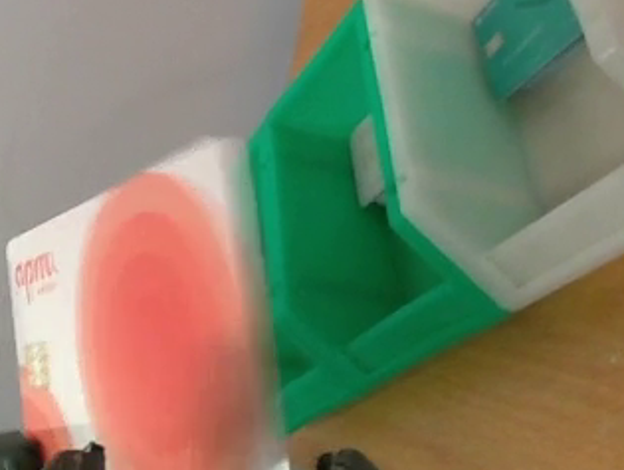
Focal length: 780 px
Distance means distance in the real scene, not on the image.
measured distance pixel (613, 270) to pixel (317, 300) = 16 centimetres.
measured depth of pixel (210, 44) = 71 centimetres.
camera-to-pixel (50, 427) distance = 15 centimetres.
